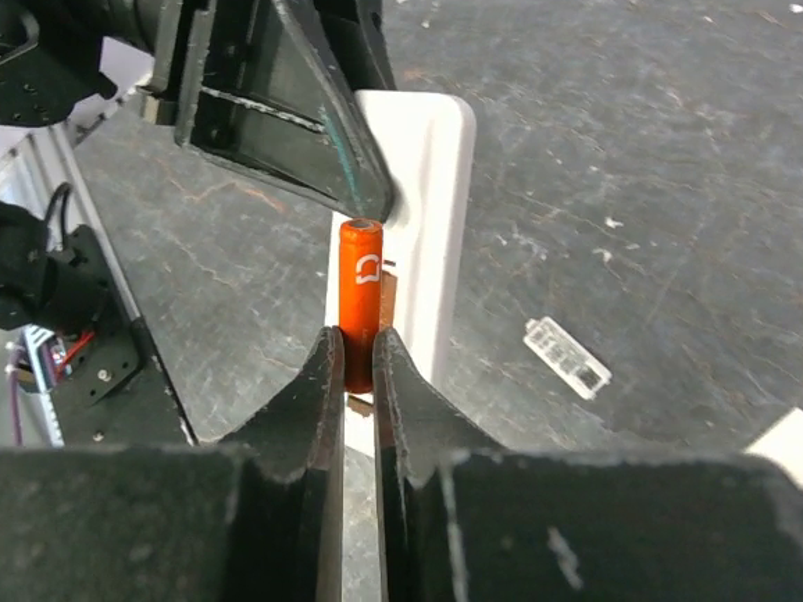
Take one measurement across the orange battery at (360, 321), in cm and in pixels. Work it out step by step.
Real size ~ 4.1 cm
Edge pixels: (360, 218), (360, 394)
Size in the image = 394 - 218 = 176 px
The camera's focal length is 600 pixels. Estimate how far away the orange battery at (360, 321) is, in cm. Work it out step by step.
Distance from the camera = focal length * real size / size in the image = 600 * 4.1 / 176 = 14.0 cm
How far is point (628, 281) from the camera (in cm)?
39.8
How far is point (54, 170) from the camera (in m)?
0.70
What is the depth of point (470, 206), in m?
0.47
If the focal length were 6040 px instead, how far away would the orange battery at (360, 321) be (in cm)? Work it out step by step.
Distance from the camera = focal length * real size / size in the image = 6040 * 4.1 / 176 = 140.7 cm
